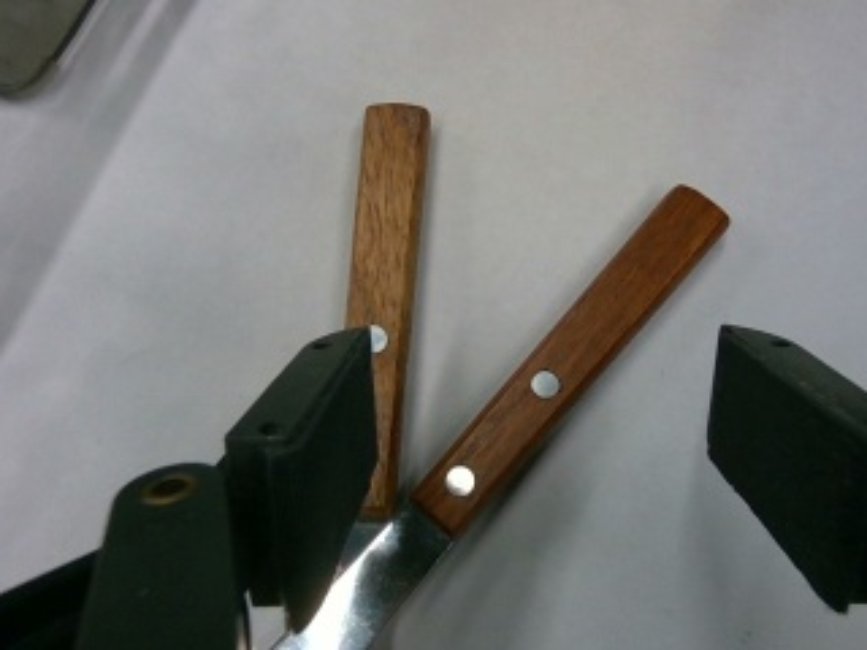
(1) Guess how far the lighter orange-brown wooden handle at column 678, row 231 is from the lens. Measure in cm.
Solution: 13.7
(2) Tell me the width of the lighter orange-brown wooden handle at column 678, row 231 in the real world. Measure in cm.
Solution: 1.3
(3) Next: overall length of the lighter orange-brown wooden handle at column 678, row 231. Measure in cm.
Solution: 9.5
